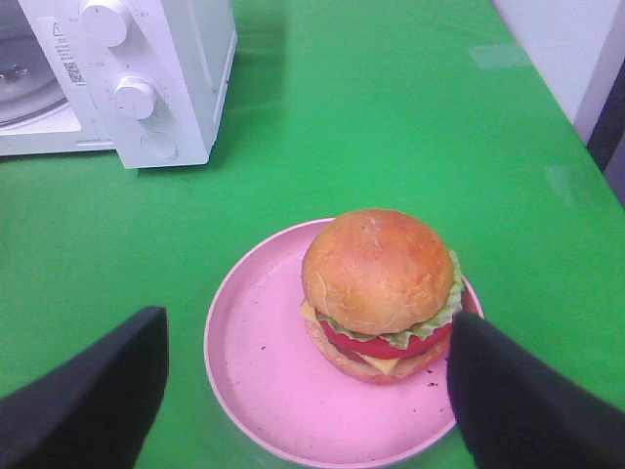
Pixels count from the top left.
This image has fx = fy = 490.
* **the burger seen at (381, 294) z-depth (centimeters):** 32
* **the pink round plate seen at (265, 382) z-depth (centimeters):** 38
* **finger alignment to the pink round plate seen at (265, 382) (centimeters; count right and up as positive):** (-3, -18)
